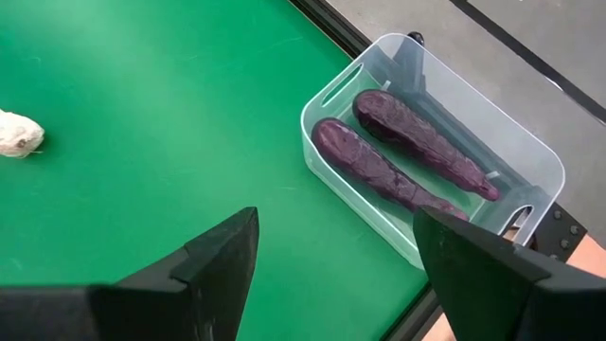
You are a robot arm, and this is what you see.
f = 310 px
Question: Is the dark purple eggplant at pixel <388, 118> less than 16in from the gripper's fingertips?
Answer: yes

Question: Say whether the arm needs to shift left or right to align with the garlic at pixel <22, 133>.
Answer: left

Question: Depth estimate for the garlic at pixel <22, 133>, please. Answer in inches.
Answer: 10.8in

